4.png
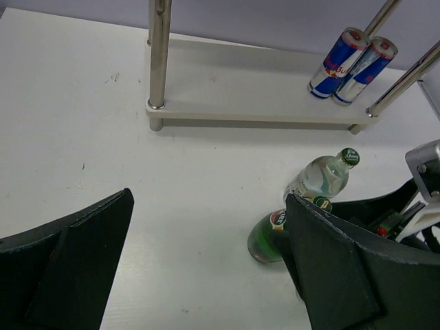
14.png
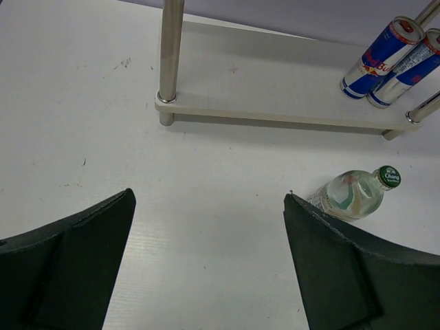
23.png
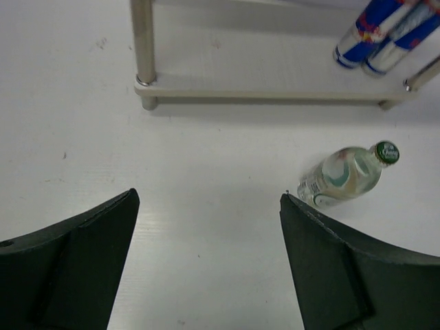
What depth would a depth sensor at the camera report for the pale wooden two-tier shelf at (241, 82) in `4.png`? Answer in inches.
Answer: It's roughly 21.3 inches from the lens.
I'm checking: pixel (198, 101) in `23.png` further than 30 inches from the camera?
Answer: No
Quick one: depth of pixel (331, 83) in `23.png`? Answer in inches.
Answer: Looks like 17.6 inches.
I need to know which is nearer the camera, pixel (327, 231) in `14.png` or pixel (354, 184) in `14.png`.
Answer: Pixel (327, 231) in `14.png` is closer.
